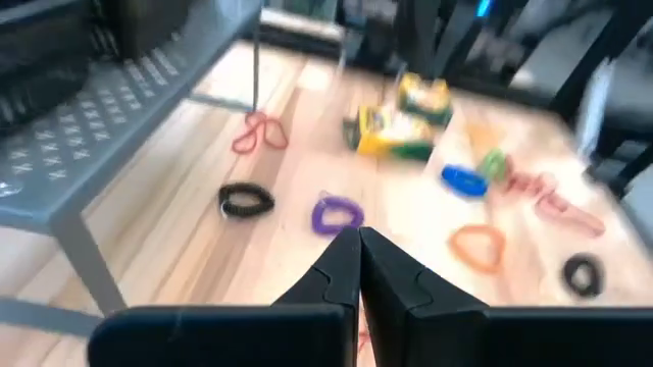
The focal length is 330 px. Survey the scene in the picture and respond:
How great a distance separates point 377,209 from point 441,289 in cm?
30.1

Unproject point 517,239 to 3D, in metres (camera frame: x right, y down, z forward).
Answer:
(0.212, 0.059, 0.369)

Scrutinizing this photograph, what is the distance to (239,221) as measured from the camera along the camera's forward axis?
12.64 inches

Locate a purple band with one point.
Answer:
[335,213]

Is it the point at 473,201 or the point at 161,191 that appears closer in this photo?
the point at 161,191

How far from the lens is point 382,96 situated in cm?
55.1

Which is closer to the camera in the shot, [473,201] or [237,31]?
[237,31]

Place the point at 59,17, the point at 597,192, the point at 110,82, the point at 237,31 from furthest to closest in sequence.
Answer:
the point at 597,192, the point at 237,31, the point at 110,82, the point at 59,17

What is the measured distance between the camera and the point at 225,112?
0.443 meters

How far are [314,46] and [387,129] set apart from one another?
0.917 feet

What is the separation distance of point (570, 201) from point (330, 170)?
326 millimetres

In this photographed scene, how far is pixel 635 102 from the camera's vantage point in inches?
25.60

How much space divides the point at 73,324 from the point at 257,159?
0.225 meters

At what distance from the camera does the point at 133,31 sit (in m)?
0.214

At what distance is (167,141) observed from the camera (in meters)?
0.385

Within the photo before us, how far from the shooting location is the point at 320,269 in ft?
0.242

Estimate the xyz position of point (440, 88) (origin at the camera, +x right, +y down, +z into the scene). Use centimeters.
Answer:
(18.5, -16.4, 54.9)

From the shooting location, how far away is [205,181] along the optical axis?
34.9 cm
